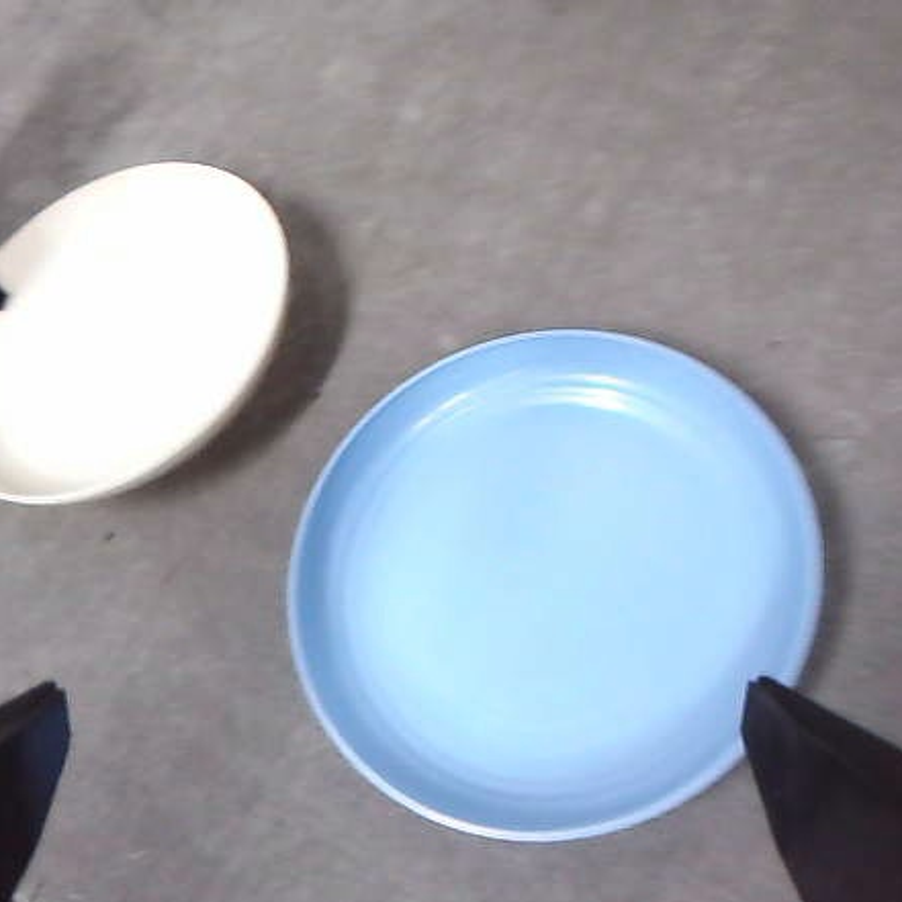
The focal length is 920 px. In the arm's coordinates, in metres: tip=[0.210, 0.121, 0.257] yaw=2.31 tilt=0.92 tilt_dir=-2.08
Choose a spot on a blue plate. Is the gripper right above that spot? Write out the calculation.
Blue plate: pixel (559, 543)
Spot straight below the gripper: (659, 876)
Error right in the picture ≈ -0.023 m
Error up in the picture ≈ 0.122 m
Picture right, in the arm's axes = (cos(yaw), sin(yaw)) = (cos(2.31), sin(2.31)) = (-0.674, 0.739)
Picture up, in the arm's axes = (-sin(yaw), cos(yaw)) = (-0.739, -0.674)
Move = error right · picture right + error up · picture up = -0.023 · (-0.674, 0.739) + 0.122 · (-0.739, -0.674) = (-0.075, -0.099) m
Goal = tip + move = (0.210, 0.121) + (-0.075, -0.099) = (0.135, 0.022) m
Distance to move = √((-0.075)² + (-0.099)²) = 0.124 m
Lined up (within 0.02 m)? 0.124 ≥ 0.02, so no
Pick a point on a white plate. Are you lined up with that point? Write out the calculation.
White plate: pixel (131, 338)
Spot straight below the gripper: (659, 876)
Error right in the picture ≈ -0.236 m
Error up in the picture ≈ 0.264 m
Picture right, in the arm's axes = (cos(yaw), sin(yaw)) = (cos(2.31), sin(2.31)) = (-0.674, 0.739)
Picture up, in the arm's axes = (-sin(yaw), cos(yaw)) = (-0.739, -0.674)
Move = error right · picture right + error up · picture up = -0.236 · (-0.674, 0.739) + 0.264 · (-0.739, -0.674) = (-0.036, -0.352) m
Goal = tip + move = (0.210, 0.121) + (-0.036, -0.352) = (0.174, -0.231) m
Distance to move = √((-0.036)² + (-0.352)²) = 0.354 m
Lined up (within 0.02 m)? 0.354 ≥ 0.02, so no
